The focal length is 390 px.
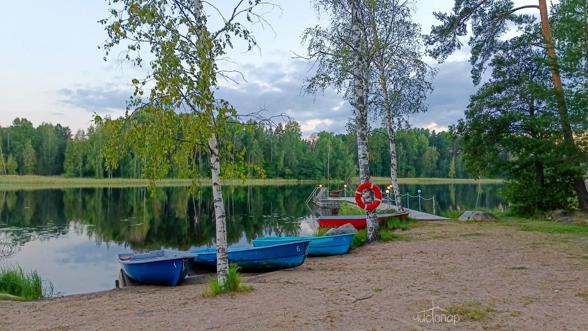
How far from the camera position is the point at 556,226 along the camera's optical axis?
1172 centimetres

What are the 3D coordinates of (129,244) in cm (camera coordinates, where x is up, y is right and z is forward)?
(-289, -599, 1418)

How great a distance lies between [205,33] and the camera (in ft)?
17.2

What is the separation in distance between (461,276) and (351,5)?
23.1 feet

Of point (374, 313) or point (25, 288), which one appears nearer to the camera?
point (374, 313)

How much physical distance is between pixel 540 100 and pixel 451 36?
408 centimetres

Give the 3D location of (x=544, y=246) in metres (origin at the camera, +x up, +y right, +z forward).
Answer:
(-1.76, 5.44, 8.45)

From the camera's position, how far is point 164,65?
517 centimetres

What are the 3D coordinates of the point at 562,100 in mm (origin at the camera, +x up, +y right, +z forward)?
(2074, 8643, 12484)

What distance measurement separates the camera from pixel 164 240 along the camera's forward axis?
15055 mm

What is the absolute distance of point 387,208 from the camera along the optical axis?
57.9ft

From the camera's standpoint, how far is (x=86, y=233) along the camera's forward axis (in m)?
16.4

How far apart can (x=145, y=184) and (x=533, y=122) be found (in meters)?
52.8

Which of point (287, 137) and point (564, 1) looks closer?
point (564, 1)

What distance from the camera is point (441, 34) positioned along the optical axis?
14.6 metres

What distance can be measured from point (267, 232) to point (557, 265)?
39.2ft

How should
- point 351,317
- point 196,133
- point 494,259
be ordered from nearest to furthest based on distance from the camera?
point 351,317 < point 196,133 < point 494,259

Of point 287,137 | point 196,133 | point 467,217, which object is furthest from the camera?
point 287,137

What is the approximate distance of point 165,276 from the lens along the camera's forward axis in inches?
313

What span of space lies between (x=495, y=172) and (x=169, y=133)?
13.4m

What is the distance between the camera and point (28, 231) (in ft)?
53.6

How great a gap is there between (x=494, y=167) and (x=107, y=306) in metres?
14.1

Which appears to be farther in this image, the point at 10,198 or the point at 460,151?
the point at 10,198
